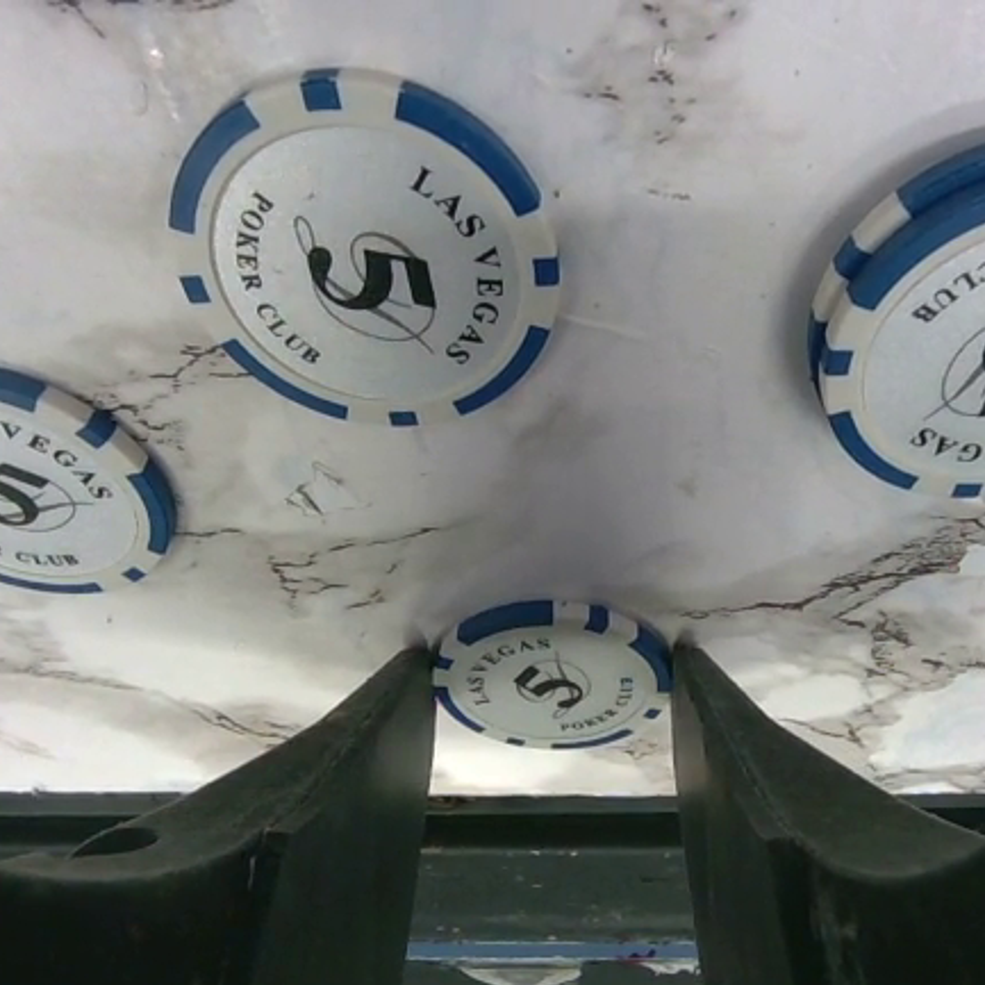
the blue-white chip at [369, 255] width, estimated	4.0 centimeters
